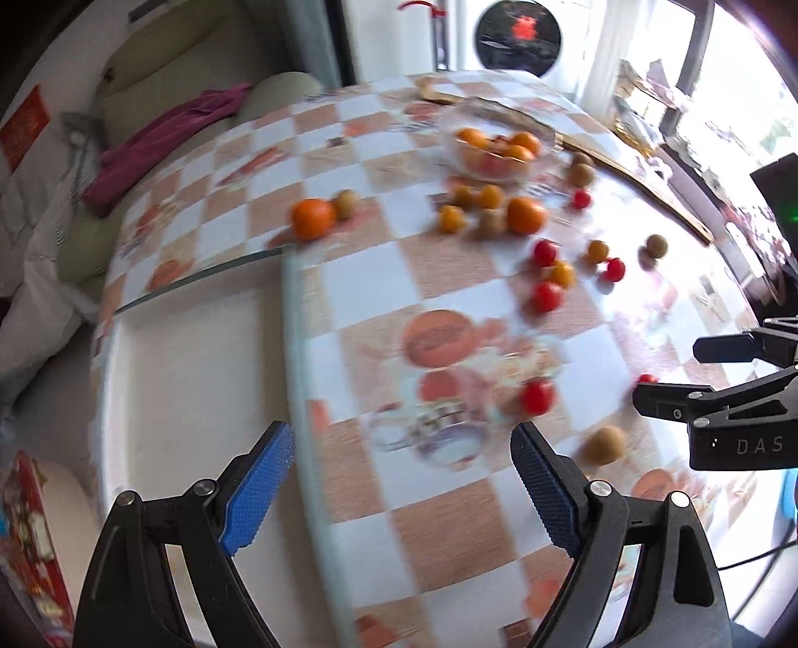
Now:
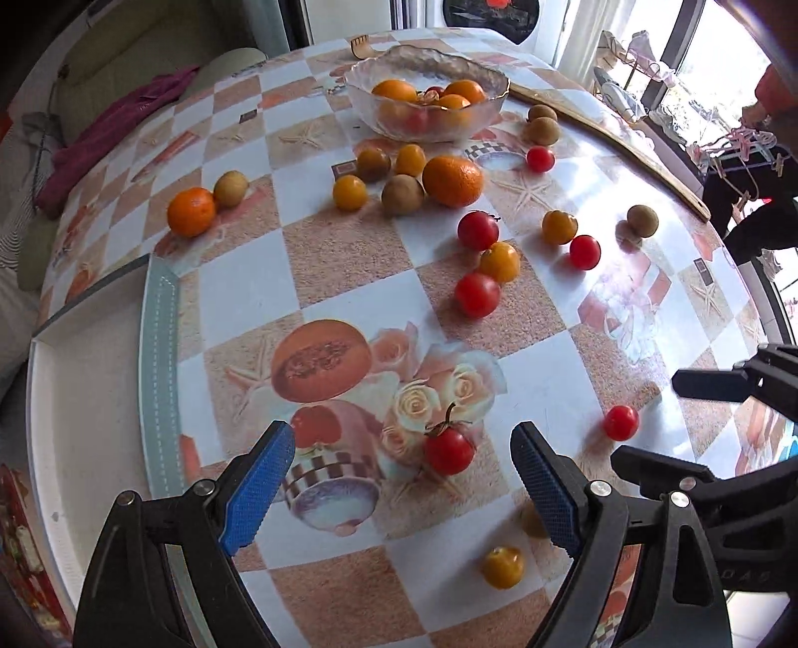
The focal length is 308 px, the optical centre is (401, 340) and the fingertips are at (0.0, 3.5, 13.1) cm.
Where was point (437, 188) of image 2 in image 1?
[516, 221]
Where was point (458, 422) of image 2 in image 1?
[540, 380]
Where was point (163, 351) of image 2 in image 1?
[299, 329]
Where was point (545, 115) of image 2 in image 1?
[583, 162]
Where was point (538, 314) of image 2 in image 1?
[586, 312]
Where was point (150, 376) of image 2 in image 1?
[294, 347]
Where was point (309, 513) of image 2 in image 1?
[434, 453]
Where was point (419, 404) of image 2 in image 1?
[513, 369]
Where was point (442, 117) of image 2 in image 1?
[511, 165]
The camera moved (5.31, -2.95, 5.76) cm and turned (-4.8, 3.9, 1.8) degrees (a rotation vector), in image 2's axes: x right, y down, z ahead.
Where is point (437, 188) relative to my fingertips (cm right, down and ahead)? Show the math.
In image 1: (516, 221)
Lens distortion: too large to triangulate
Estimated depth ~ 15.8 cm
Right of the camera ~ 2.0 cm
Down from the camera ~ -8.6 cm
From the fingertips = (right, down, depth) - fingertips = (2.0, -8.6, 15.8) - (0.0, 3.5, 13.1) = (2.0, -12.1, 2.7) cm
Between the fingers? no
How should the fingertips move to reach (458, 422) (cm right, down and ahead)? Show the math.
In image 1: (540, 380)
Lens distortion: small
Without the rotation = (540, 380) rotated by (4.8, -3.9, -1.8) degrees = (515, 349)
Shift in y = 349 - 422 = -73 px
Pixels from centre = 349 - 340 = 9 px
Depth = (focal length * move down - pixels from centre * move ahead) / shift = (308 * (-2.95) - 9 * 5.76) / (-73) = (-908.6 - 51.84) / (-73) = -960.44 / (-73) = 13.2 cm
Right of the camera = (x - centre x) * depth / focal length = (458 - 401) * 13.2 / 308 = 2.4 cm
Down from the camera = (y - centre y) * depth / focal length = (422 - 340) * 13.2 / 308 = 3.5 cm
From the fingertips = (right, down, depth) - fingertips = (2.4, 3.5, 13.2) - (0.0, 3.5, 13.1) = (2.4, 0.0, 0.1) cm
Between the fingers? maybe
